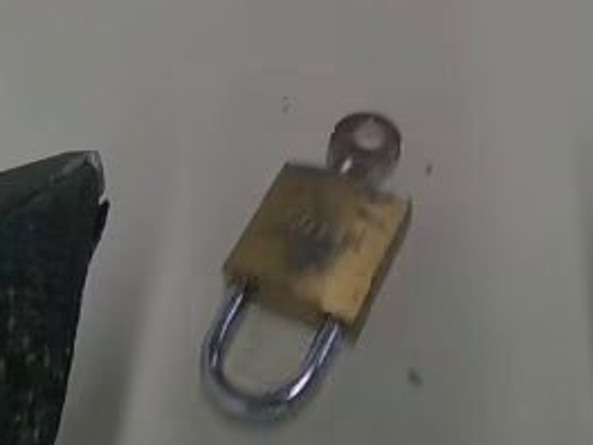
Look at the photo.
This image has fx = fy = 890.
the brass padlock length estimate - 6 cm
